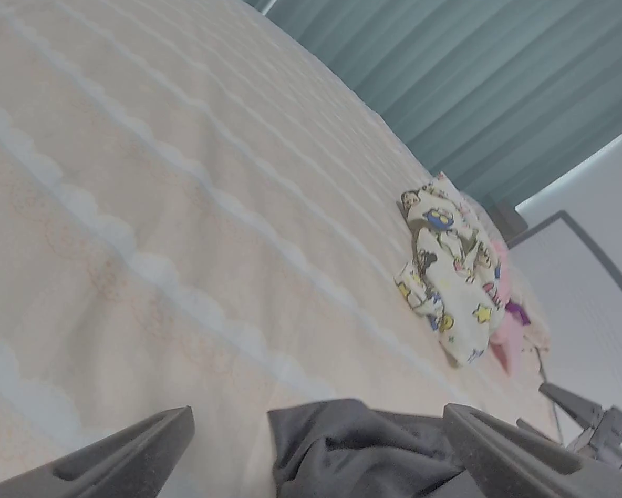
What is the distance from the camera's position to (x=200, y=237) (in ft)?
0.497

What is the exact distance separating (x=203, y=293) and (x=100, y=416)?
0.074 metres

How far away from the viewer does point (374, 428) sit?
0.115 metres

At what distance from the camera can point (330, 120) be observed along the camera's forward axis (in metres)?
0.495

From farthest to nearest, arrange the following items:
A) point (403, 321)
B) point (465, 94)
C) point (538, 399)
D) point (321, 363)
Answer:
1. point (465, 94)
2. point (538, 399)
3. point (403, 321)
4. point (321, 363)

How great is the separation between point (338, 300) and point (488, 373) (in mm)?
343

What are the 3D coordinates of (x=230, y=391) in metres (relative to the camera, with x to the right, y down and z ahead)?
(-0.038, 0.065, 0.113)

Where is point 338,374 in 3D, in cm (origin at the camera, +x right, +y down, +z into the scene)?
(1.8, 8.0, 16.2)

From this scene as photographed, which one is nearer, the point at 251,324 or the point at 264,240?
the point at 251,324

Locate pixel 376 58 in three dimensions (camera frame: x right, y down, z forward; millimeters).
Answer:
(326, -983, 1233)

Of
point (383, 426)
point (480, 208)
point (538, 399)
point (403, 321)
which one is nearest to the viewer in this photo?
point (383, 426)

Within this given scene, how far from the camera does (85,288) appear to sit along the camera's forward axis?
0.095 meters

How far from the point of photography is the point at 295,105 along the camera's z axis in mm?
408

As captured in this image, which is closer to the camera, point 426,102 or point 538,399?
point 538,399

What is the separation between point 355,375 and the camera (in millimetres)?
171

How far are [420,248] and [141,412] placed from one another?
0.367 meters

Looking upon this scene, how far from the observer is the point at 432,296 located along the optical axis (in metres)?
0.276

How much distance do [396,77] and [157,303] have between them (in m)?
1.555

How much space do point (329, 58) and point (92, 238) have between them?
155.7 centimetres

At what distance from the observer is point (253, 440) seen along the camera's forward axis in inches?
4.15

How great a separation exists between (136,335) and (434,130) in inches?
63.64

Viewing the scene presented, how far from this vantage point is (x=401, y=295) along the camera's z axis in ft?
0.915
